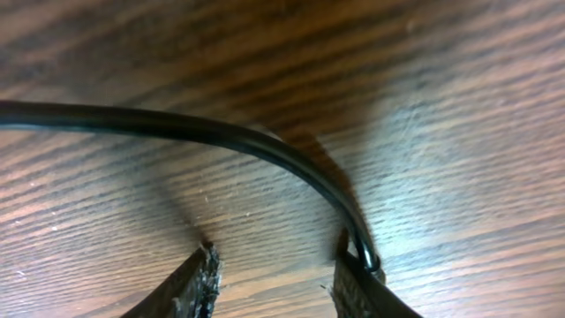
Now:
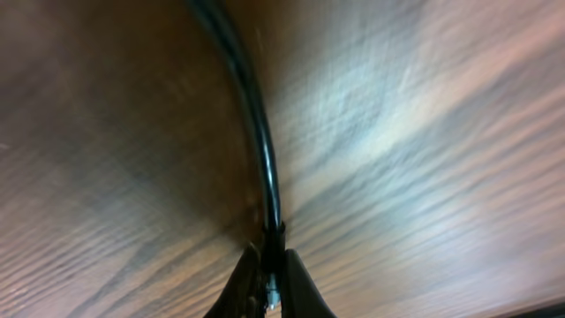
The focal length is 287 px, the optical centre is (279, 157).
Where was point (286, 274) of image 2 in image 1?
on the gripper
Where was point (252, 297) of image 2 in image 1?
on the gripper
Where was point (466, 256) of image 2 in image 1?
out of view
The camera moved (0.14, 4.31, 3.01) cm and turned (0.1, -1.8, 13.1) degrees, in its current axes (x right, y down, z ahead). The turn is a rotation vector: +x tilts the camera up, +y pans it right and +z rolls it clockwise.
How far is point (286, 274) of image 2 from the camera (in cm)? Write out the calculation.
In image 1: it moves with the camera, so can't triangulate
Depth ≈ 7.6 cm
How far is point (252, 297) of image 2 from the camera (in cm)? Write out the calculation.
In image 1: it moves with the camera, so can't triangulate
Depth ≈ 6.9 cm
